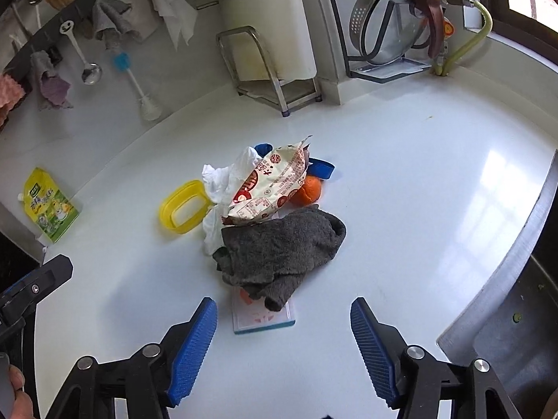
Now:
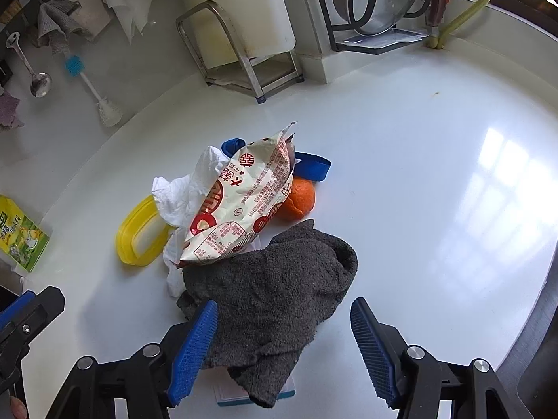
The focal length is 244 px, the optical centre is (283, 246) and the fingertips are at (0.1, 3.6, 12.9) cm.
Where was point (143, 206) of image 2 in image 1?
[186, 187]
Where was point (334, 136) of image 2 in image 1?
[341, 148]
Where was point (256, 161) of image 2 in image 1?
[281, 160]
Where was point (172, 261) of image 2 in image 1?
[209, 227]
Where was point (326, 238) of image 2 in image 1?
[325, 214]
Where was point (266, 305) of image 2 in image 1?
[282, 249]
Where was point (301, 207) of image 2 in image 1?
[310, 195]
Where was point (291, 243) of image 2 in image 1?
[301, 214]
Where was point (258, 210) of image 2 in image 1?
[280, 192]
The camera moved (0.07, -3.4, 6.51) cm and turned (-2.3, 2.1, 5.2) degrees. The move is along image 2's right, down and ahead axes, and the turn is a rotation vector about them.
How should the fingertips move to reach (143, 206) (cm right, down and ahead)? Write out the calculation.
Same point in image 1: (186, 187)
Lens distortion: too large to triangulate
Depth ≈ 23.0 cm
Right of the camera ≈ -15.2 cm
Down from the camera ≈ -4.3 cm
From the fingertips = (right, down, depth) − fingertips = (-15.2, -4.3, 23.0) − (0.1, 3.6, 12.9) = (-15.3, -7.9, 10.1) cm
Between the fingers? no
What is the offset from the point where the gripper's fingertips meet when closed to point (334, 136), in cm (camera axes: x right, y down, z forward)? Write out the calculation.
Same point in image 1: (341, 148)
Lens distortion: too large to triangulate
Depth ≈ 21.6 cm
Right of the camera ≈ 4.9 cm
Down from the camera ≈ -10.7 cm
From the fingertips = (right, down, depth) − fingertips = (4.9, -10.7, 21.6) − (0.1, 3.6, 12.9) = (4.8, -14.3, 8.7) cm
Between the fingers? no
